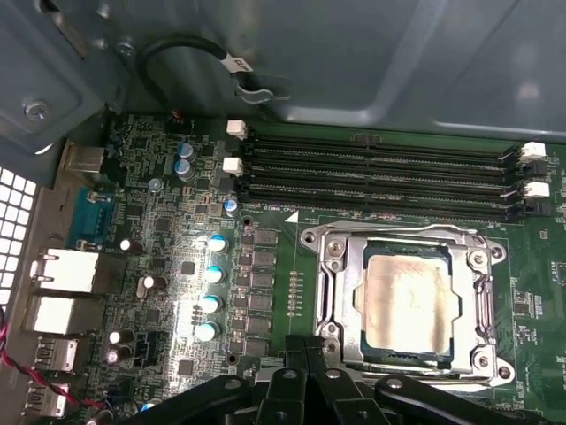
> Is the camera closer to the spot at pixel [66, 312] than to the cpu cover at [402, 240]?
yes
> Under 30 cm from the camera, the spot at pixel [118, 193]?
yes
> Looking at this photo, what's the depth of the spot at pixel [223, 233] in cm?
17.8
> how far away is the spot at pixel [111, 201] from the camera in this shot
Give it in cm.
18.1
